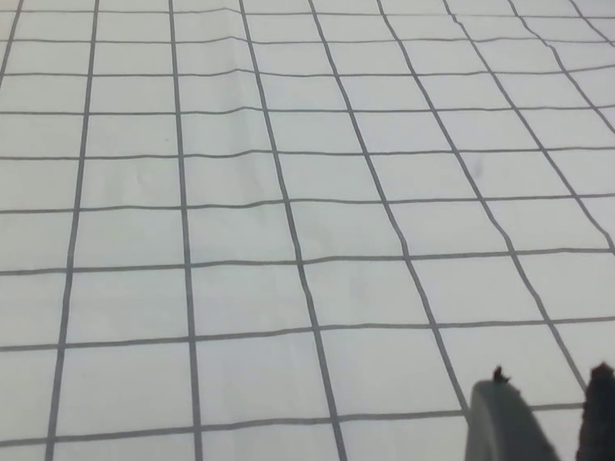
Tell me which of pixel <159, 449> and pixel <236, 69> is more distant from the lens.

pixel <236, 69>

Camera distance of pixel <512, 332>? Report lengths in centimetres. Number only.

29.3

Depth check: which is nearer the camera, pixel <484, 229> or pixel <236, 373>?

pixel <236, 373>

